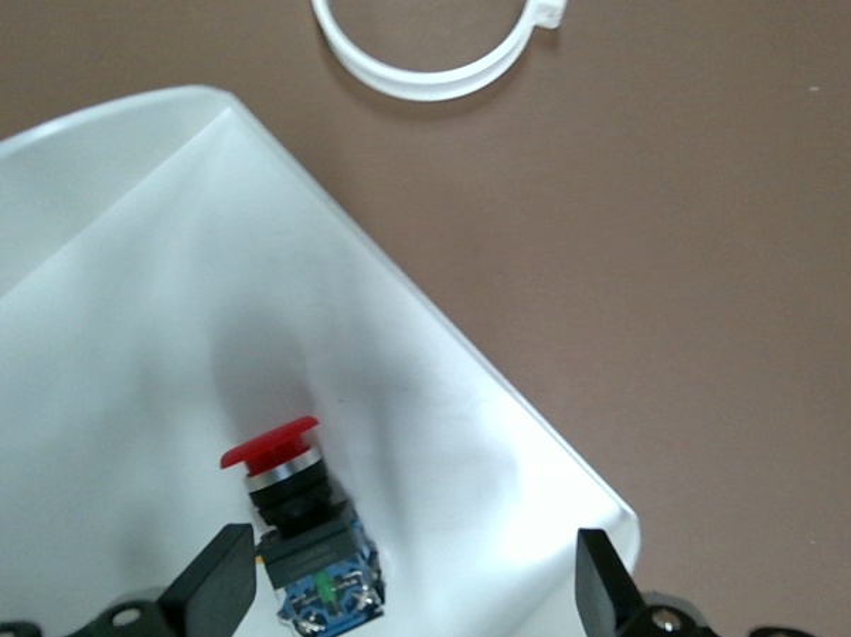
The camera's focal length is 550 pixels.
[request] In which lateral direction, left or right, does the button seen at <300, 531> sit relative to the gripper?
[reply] left
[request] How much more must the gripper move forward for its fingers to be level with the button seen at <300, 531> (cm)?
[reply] approximately 4.3 centimeters
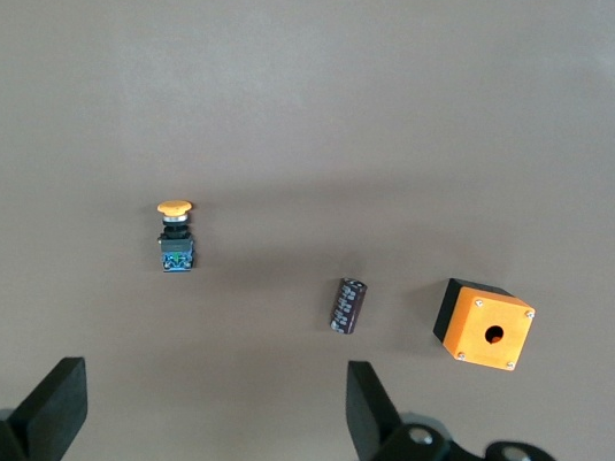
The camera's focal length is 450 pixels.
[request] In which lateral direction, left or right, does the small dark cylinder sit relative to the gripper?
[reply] right
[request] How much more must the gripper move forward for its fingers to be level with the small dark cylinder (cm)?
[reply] approximately 35.1 centimeters
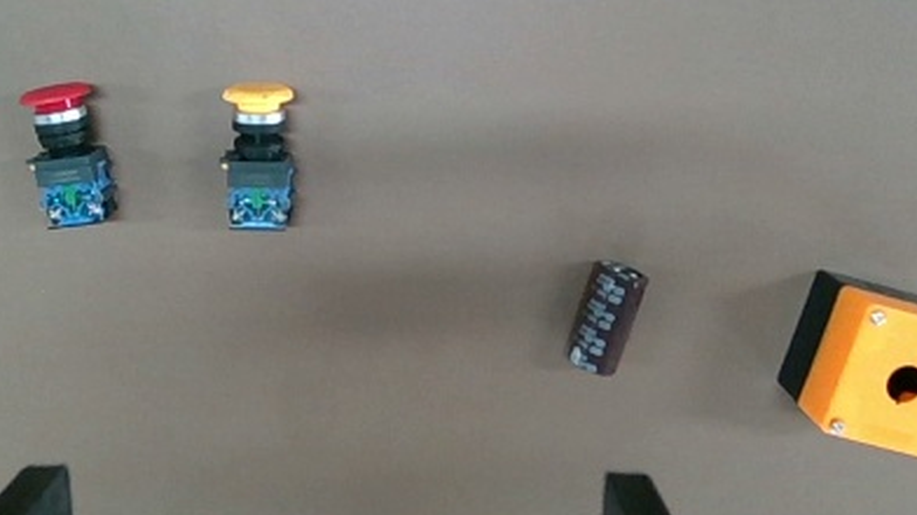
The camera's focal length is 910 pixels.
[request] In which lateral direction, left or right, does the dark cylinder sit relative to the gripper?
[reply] right
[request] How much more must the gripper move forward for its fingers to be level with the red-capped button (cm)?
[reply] approximately 34.1 centimeters
